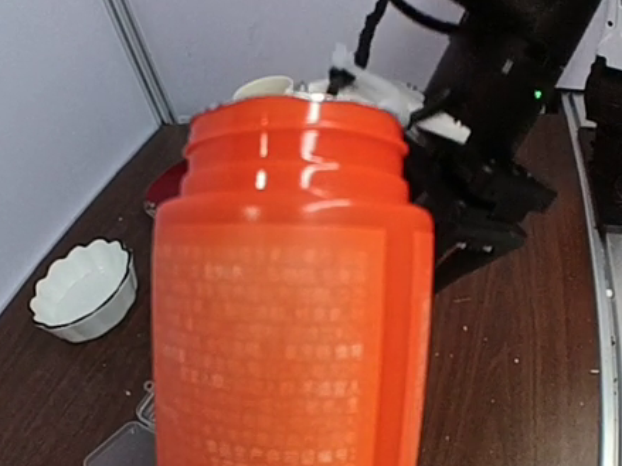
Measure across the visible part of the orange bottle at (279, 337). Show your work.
Actual size ~ 4.5 cm
Edges: (153, 337), (427, 337)
Size in the image = 427 - 153 = 274 px
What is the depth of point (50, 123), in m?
0.684
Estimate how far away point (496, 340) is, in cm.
37.0
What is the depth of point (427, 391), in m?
0.358
